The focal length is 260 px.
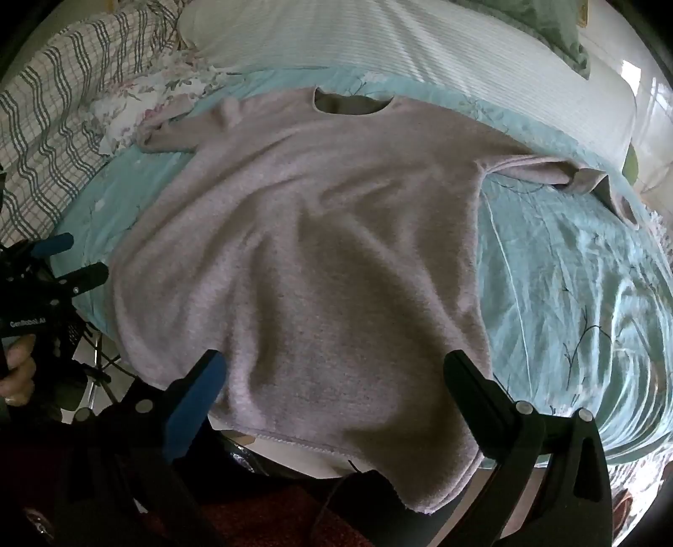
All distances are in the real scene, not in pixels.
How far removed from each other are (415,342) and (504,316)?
0.086 metres

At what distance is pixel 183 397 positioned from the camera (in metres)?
0.068

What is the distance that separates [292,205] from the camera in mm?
279

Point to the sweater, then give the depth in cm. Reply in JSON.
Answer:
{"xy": [316, 252], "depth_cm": 23.8}

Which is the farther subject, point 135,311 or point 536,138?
point 536,138

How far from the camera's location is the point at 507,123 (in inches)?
14.58

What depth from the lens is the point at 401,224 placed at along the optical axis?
0.244m

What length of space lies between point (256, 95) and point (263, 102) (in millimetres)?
58

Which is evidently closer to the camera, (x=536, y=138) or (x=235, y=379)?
(x=235, y=379)

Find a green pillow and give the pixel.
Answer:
(547,25)

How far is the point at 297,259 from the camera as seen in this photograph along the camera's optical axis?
23.3 centimetres

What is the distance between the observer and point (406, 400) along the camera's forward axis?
5.98 inches

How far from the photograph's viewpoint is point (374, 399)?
0.520ft

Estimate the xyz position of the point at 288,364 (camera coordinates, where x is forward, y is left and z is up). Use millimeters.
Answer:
(181, 33, -63)

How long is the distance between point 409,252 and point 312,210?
0.117 metres

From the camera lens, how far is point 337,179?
301 mm

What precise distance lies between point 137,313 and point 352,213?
0.257 metres

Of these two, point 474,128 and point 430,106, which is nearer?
point 474,128

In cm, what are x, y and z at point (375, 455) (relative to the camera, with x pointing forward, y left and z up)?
(14.1, -2.8, -11.7)
